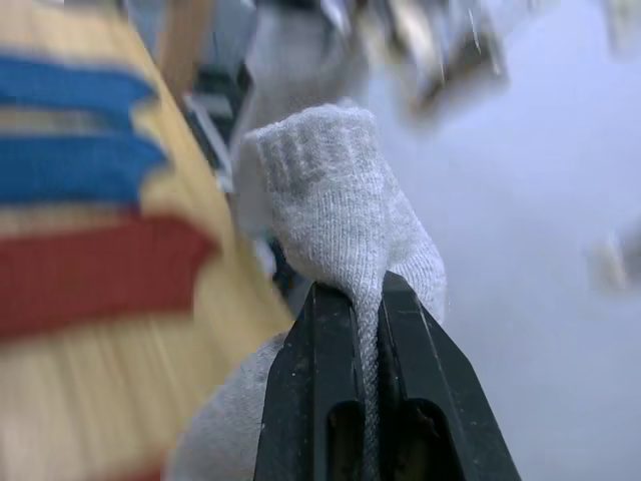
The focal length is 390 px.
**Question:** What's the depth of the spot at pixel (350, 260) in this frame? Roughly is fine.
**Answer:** ~8 cm

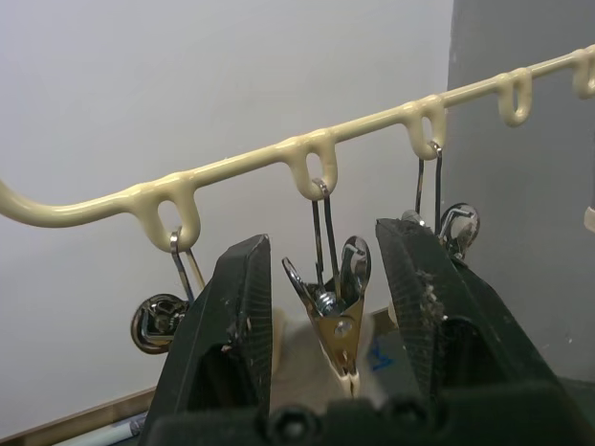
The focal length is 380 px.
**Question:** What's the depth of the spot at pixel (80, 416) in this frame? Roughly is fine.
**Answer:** ~78 cm

